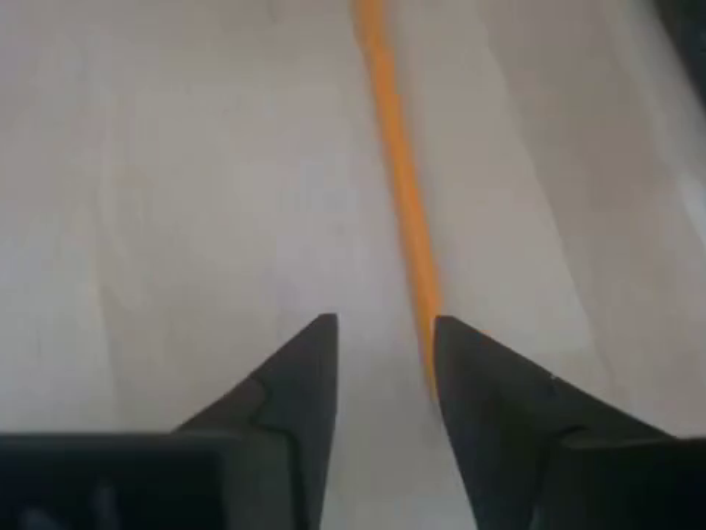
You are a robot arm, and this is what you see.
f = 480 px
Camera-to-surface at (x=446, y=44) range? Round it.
7 inches
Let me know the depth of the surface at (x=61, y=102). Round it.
6 inches
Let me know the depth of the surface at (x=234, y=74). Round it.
6 inches
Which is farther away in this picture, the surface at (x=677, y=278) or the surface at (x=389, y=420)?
the surface at (x=677, y=278)
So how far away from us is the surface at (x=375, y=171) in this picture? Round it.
6 inches
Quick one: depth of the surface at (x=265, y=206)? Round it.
6 inches
